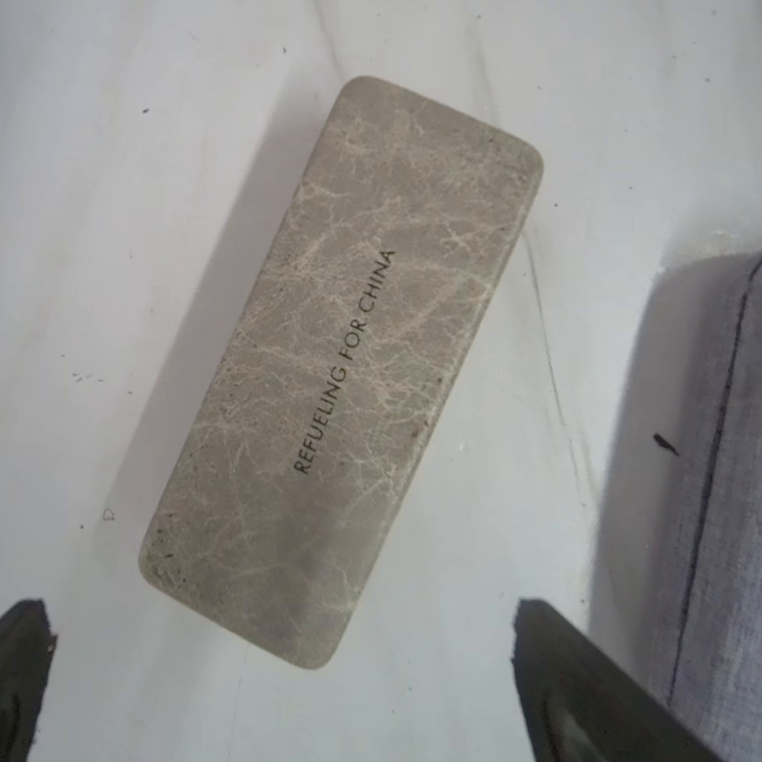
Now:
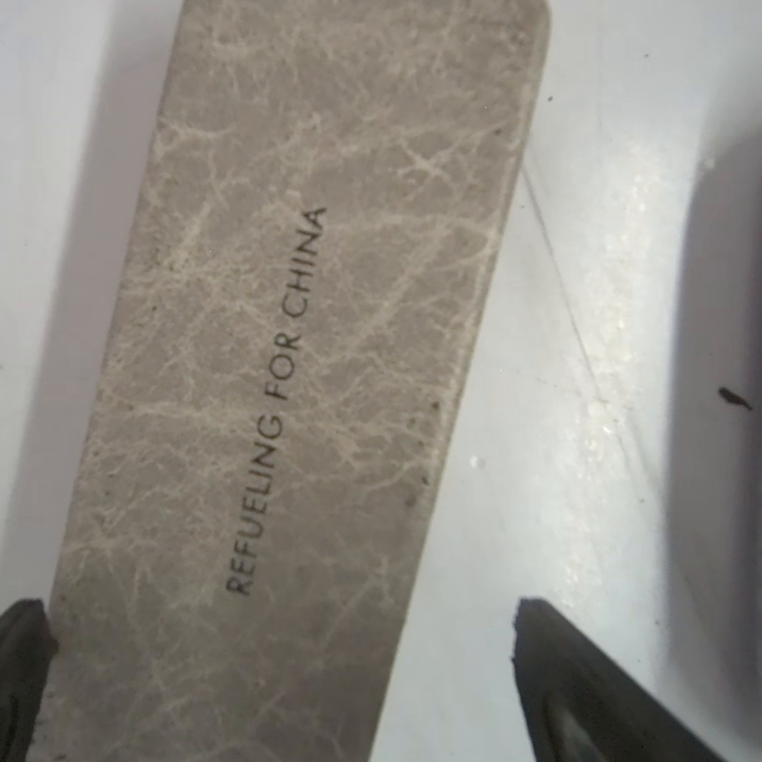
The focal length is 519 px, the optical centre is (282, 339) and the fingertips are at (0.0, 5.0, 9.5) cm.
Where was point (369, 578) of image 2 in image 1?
[382, 476]
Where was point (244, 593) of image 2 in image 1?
[304, 472]
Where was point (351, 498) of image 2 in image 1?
[380, 425]
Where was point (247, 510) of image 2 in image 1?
[315, 422]
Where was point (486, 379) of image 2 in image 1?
[481, 389]
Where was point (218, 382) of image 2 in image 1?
[311, 341]
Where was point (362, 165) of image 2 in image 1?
[420, 231]
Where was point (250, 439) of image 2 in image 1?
[325, 379]
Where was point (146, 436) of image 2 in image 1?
[262, 365]
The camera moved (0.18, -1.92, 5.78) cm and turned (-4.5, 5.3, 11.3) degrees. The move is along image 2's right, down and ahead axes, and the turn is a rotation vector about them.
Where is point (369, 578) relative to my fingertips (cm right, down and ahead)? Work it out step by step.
In image 1: (382, 476)
Lens distortion: small
Corrected for the turn = (382, 476) rotated by (4.5, -5.3, -11.3) degrees = (352, 415)
Disparity in y = 415 − 578 = -163 px
Pixels from centre = 415 − 339 = 76 px
Depth = (focal length × move down − pixels from centre × move ahead) / disparity = (519 × (-1.92) − 76 × 5.78) / (-163) = (-996.48 − 439.28) / (-163) = -1435.76 / (-163) = 8.8 cm
Right of the camera ≈ 1.5 cm
Down from the camera ≈ 3.8 cm
From the fingertips = (right, down, depth) − fingertips = (1.5, 3.8, 8.8) − (0.0, 5.0, 9.5) = (1.5, -1.2, -0.7) cm
Would closing now pinch that exact spot? maybe
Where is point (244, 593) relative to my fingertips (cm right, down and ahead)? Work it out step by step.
In image 1: (304, 472)
Lens distortion: small
Corrected for the turn = (304, 472) rotated by (4.5, -5.3, -11.3) degrees = (277, 427)
Disparity in y = 427 − 593 = -166 px
Pixels from centre = 427 − 339 = 88 px
Depth = (focal length × move down − pixels from centre × move ahead) / disparity = (519 × (-1.92) − 88 × 5.78) / (-166) = (-996.48 − 508.64) / (-166) = -1505.12 / (-166) = 9.1 cm
Right of the camera ≈ -0.7 cm
Down from the camera ≈ 4.2 cm
From the fingertips = (right, down, depth) − fingertips = (-0.7, 4.2, 9.1) − (0.0, 5.0, 9.5) = (-0.7, -0.8, -0.4) cm
Would closing now pinch that exact spot? maybe
